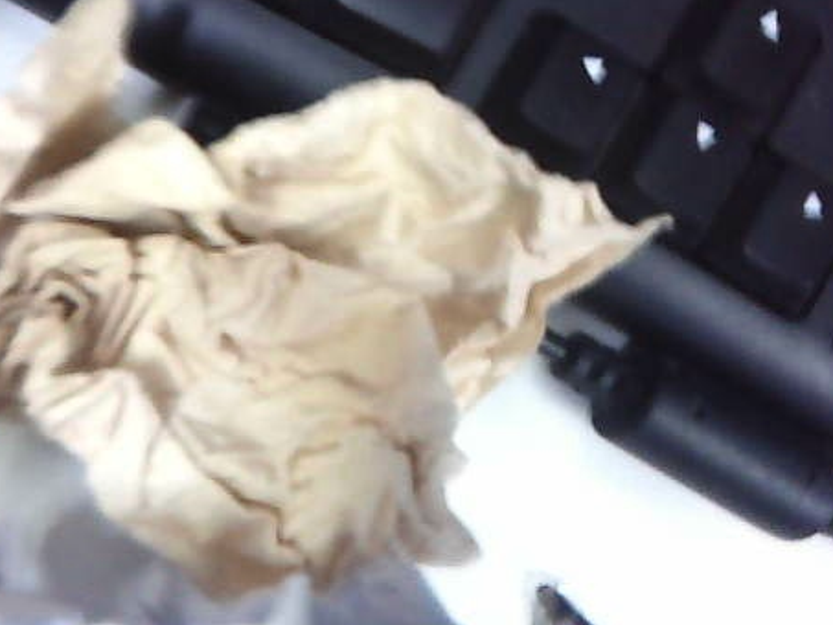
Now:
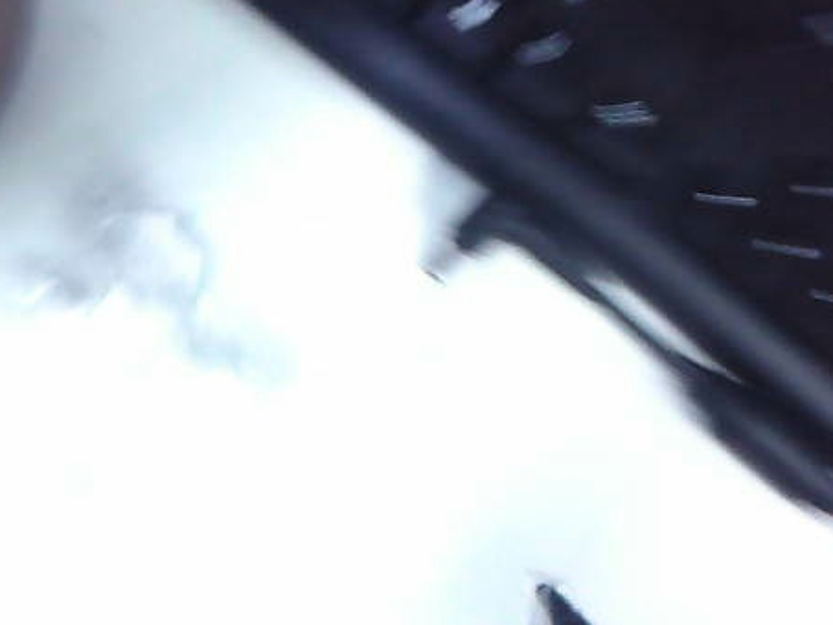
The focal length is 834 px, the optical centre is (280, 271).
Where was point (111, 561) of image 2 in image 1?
out of view
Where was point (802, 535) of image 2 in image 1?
[762, 558]
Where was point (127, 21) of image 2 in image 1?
out of view
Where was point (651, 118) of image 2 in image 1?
out of view
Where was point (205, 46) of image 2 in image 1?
out of view
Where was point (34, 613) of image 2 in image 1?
out of view
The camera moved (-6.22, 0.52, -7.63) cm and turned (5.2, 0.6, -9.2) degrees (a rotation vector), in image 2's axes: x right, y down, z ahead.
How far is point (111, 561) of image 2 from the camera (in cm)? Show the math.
Match in image 1: out of view, so can't triangulate
Estimated depth ≈ 18.3 cm
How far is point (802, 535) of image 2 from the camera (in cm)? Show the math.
Match in image 1: (762, 558)
Lens distortion: small
Without the rotation = (762, 558) rotated by (-5.2, -0.6, 9.2) degrees = (710, 720)
Parallax in y = 720 - 535 = 185 px
Pixels from centre = 720 - 271 = 449 px
Depth = (focal length * move down - pixels from centre * move ahead) / parallax = (834 * 0.52 - 449 * (-7.63)) / 185 = (433.68 - (-3425.87)) / 185 = 3859.55 / 185 = 20.9 cm
